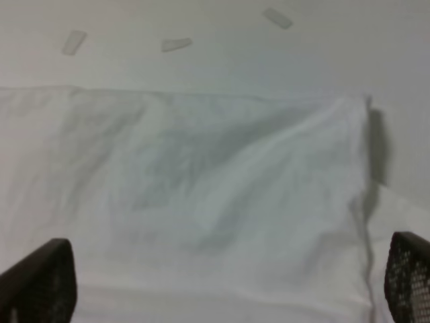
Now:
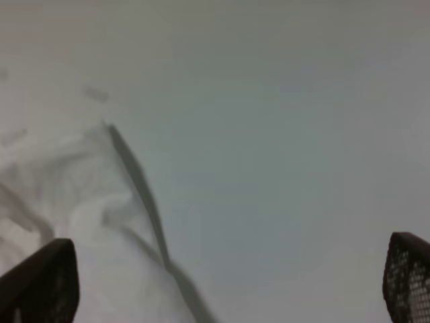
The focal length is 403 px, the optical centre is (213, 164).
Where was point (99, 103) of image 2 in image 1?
[278, 32]
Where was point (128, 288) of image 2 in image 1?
[269, 248]
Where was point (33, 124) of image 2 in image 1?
[200, 39]
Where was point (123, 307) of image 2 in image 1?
[259, 267]
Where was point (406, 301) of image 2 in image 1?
on the gripper
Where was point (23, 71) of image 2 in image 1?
out of view
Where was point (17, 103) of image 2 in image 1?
[189, 13]
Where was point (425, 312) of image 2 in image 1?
on the gripper
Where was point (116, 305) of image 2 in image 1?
[251, 263]
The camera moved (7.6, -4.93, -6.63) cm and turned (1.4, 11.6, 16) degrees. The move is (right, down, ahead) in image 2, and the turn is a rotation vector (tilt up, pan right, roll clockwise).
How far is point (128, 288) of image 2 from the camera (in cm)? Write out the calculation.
Match in image 1: (269, 248)
Lens distortion: small
Without the rotation = (269, 248) rotated by (-1.4, -11.6, -16) degrees = (210, 250)
Parallax in x = 210 - 128 = 82 px
Pixels from centre = 210 - 213 = -3 px
Depth = (focal length * move right - pixels from centre * move ahead) / parallax = (403 * 7.6 - (-3) * (-6.63)) / 82 = (3062.8 - 19.89) / 82 = 3042.91 / 82 = 37.1 cm
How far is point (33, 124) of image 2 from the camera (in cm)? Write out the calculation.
Match in image 1: (200, 39)
Lens distortion: small
Without the rotation = (200, 39) rotated by (-1.4, -11.6, -16) degrees = (84, 66)
Parallax in y = 66 - 124 = -58 px
Pixels from centre = 66 - 164 = -98 px
Depth = (focal length * move down - pixels from centre * move ahead) / parallax = (403 * (-4.93) - (-98) * (-6.63)) / (-58) = (-1986.79 - 649.74) / (-58) = -2636.53 / (-58) = 45.5 cm
